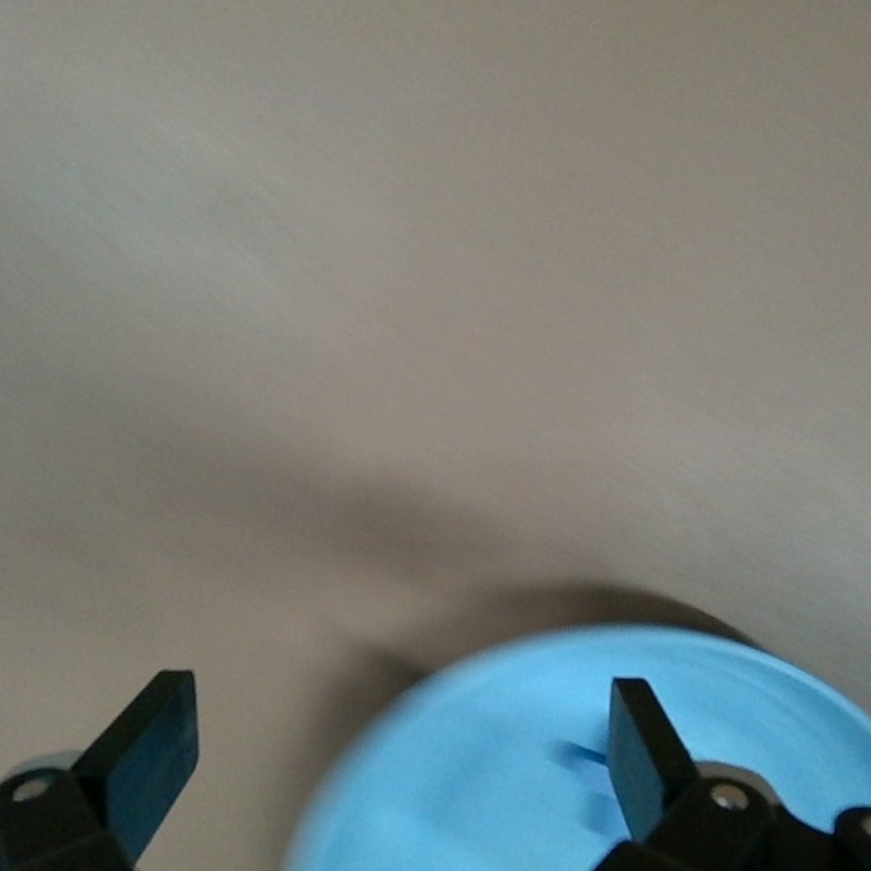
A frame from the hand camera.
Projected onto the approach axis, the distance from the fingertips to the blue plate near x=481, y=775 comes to 4.6 centimeters.
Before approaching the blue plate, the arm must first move 2.0 centimeters right and 4.3 centimeters down.
